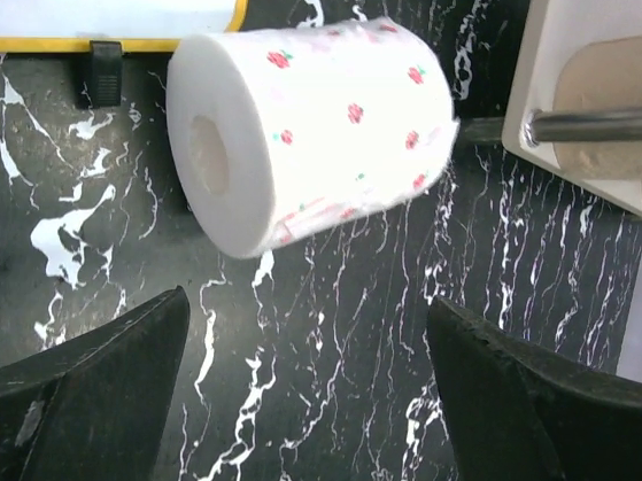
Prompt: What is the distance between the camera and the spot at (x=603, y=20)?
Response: Close to 40.5 cm.

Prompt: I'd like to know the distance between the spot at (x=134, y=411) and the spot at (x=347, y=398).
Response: About 29.6 cm.

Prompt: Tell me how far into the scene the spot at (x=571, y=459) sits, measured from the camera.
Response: The depth is 6.4 cm.

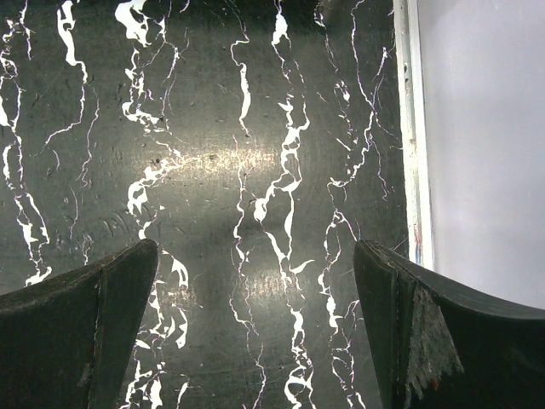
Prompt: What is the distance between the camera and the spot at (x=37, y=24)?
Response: Close to 26.9 cm.

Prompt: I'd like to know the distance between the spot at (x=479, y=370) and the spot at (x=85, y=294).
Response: About 9.3 cm.

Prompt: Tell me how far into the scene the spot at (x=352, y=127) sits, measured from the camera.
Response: The depth is 31.0 cm.

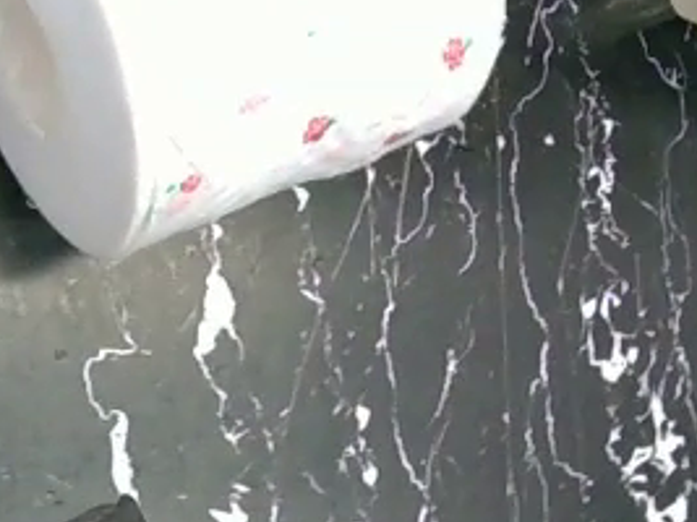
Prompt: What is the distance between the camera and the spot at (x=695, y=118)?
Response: Close to 48.6 cm.

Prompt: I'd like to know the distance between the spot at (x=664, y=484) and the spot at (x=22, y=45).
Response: About 33.2 cm.

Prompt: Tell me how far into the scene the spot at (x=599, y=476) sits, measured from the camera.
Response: The depth is 43.7 cm.

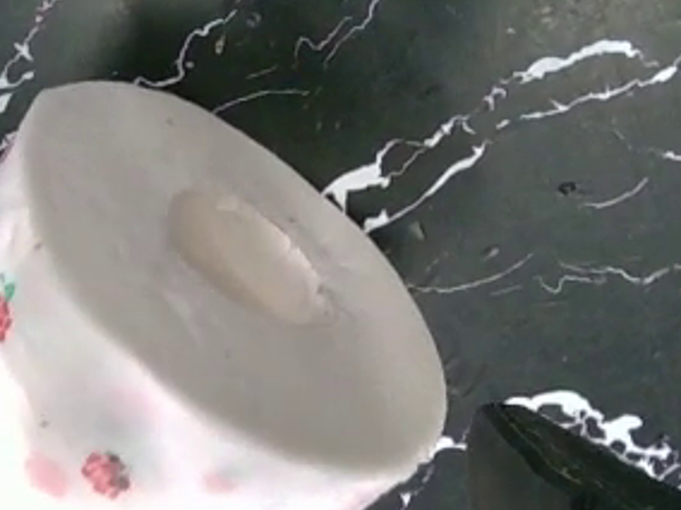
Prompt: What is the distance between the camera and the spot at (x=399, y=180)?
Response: Close to 24.6 cm.

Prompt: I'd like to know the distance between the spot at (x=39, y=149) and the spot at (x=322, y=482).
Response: About 8.2 cm.

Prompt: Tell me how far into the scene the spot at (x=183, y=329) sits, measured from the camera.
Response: The depth is 16.6 cm.

